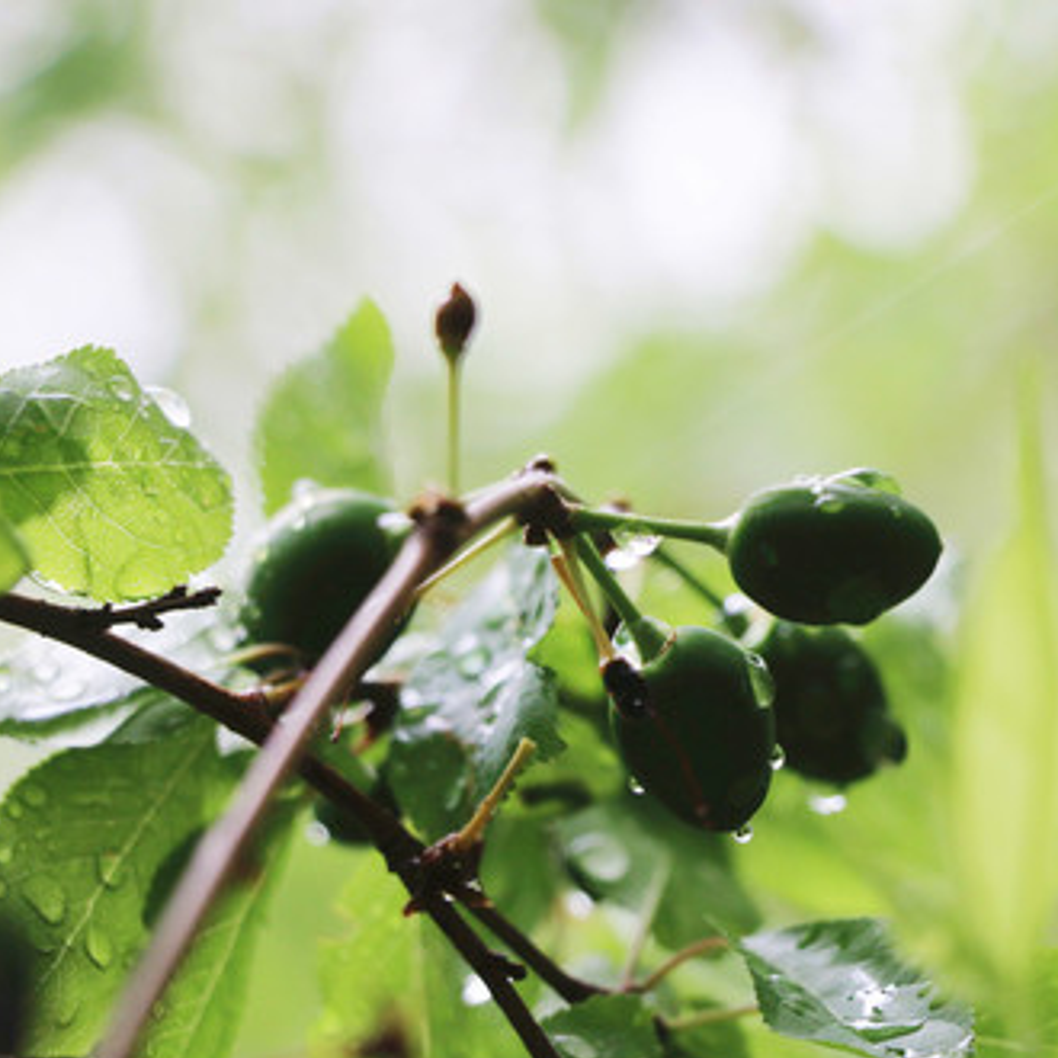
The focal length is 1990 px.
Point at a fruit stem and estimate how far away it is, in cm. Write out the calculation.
Pixel: (652, 527)
Edge pixels: (569, 514), (726, 537)
Apparent size = √((726 − 569)² + (537 − 514)²) = 159 px
Real size ≈ 1.5 cm
Depth = focal length × real size / apparent size = 1990 × 1.5 / 159 = 18.8 cm
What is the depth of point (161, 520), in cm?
17.3
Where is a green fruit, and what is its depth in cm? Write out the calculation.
Pixel: (831, 549)
Edge pixels: (729, 553), (940, 543)
Apparent size = √((940 − 729)² + (553 − 543)²) = 211 px
Real size ≈ 1.9 cm
Depth = focal length × real size / apparent size = 1990 × 1.9 / 211 = 17.9 cm
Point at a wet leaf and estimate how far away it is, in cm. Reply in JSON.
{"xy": [91, 472], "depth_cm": 17.1}
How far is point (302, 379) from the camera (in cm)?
22.4
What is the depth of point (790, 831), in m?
0.24
